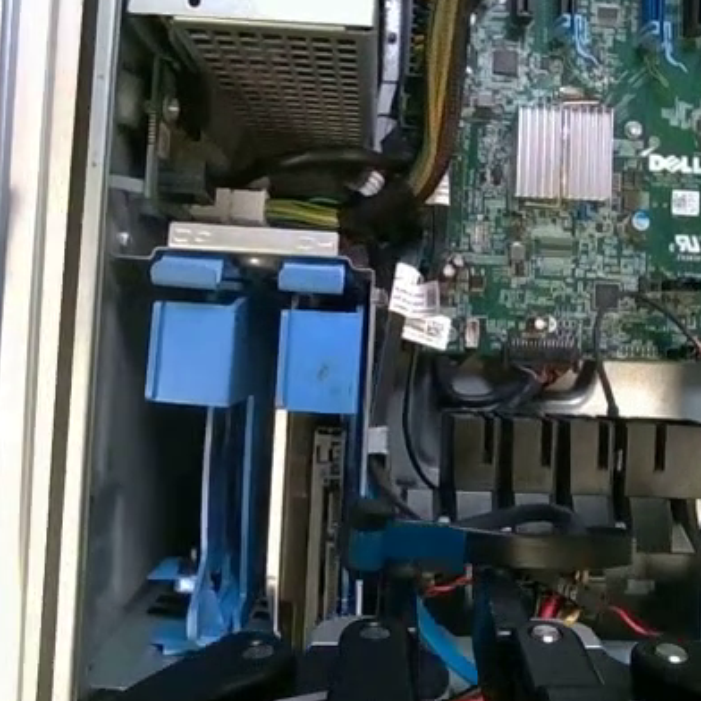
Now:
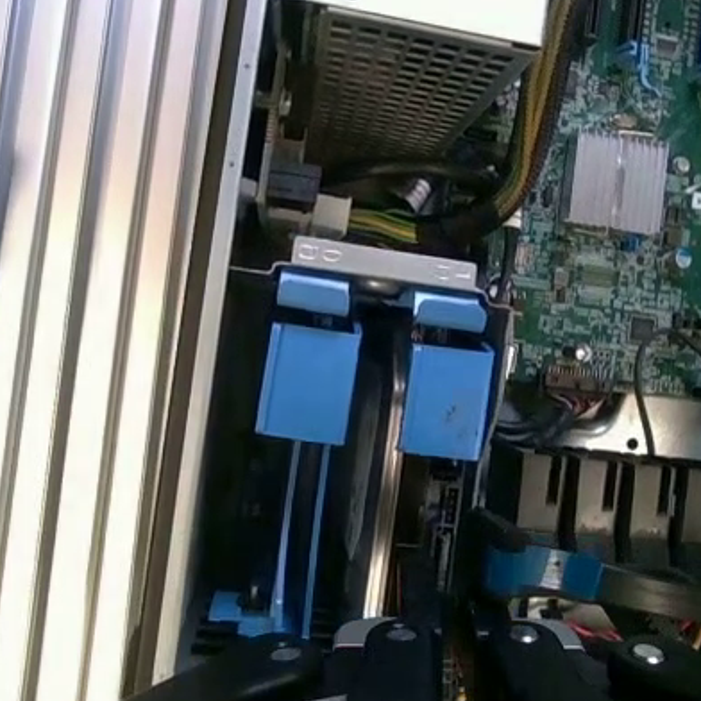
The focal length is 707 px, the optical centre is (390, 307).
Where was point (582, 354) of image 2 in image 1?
[542, 325]
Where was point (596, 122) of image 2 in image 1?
[541, 97]
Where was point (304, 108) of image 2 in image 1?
[202, 111]
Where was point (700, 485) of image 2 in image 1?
[641, 438]
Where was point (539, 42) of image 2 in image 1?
[370, 22]
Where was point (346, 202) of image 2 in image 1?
[260, 195]
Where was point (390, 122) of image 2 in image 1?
[305, 118]
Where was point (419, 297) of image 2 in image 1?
[285, 267]
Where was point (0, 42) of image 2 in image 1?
out of view
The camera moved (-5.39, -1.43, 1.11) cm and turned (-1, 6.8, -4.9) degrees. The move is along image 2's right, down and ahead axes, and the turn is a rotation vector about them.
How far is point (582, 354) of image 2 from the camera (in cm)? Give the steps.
In image 1: (542, 325)
Lens distortion: small
With the camera's turn undone = (542, 325) rotated by (1, -6.8, 4.9) degrees = (455, 322)
Disparity in x = 455 − 582 = -127 px
Pixels from centre = 455 − 390 = 65 px
Depth = (focal length × move right − pixels from centre × move ahead) ÷ disparity = (707 × (-5.39) − 65 × 1.11) ÷ (-127) = (-3810.73 − 72.15) ÷ (-127) = -3882.88 ÷ (-127) = 30.6 cm
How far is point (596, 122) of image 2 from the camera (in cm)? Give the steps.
In image 1: (541, 97)
Lens distortion: small
With the camera's turn undone = (541, 97) rotated by (1, -6.8, 4.9) degrees = (473, 98)
Disparity in x = 473 − 596 = -123 px
Pixels from centre = 473 − 390 = 83 px
Depth = (focal length × move right − pixels from centre × move ahead) ÷ disparity = (707 × (-5.39) − 83 × 1.11) ÷ (-123) = (-3810.73 − 92.13) ÷ (-123) = -3902.86 ÷ (-123) = 31.7 cm
